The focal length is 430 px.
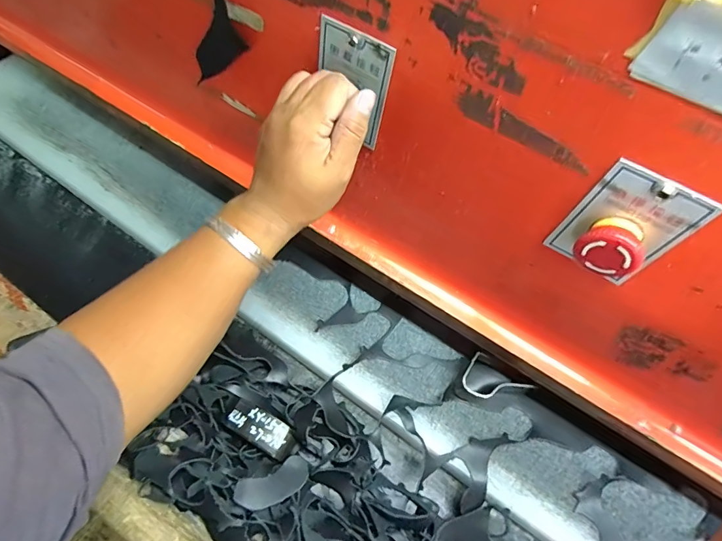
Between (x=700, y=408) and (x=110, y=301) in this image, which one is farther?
(x=700, y=408)

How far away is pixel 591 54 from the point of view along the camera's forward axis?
241 millimetres

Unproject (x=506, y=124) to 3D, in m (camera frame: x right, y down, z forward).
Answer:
(0.092, -0.095, 0.296)

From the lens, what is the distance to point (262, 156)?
0.314 metres

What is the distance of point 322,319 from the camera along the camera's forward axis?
496 millimetres

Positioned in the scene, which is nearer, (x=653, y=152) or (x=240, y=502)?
(x=653, y=152)

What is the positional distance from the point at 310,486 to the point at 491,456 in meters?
0.188

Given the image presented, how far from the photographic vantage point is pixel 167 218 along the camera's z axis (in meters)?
0.537

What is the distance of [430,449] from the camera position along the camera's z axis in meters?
0.442

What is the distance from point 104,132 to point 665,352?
2.245 ft

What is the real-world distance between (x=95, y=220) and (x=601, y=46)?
57.1 cm

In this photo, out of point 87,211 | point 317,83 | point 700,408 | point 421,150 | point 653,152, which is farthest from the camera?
point 87,211

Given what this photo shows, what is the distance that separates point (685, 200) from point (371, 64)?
0.695 feet

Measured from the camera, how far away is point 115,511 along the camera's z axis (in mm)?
350

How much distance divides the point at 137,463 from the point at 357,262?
301mm

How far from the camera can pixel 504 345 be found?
1.453 ft

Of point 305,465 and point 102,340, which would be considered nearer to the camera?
point 102,340

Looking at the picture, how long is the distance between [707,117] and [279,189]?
240 mm

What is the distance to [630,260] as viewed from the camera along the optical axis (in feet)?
0.954

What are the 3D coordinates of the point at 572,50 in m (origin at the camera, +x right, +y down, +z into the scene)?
(0.110, -0.116, 0.245)

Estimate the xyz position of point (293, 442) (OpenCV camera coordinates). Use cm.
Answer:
(-7.1, 17.7, 43.1)

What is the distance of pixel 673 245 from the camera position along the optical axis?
0.293 metres

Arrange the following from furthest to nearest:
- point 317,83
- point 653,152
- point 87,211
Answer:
point 87,211 > point 317,83 > point 653,152
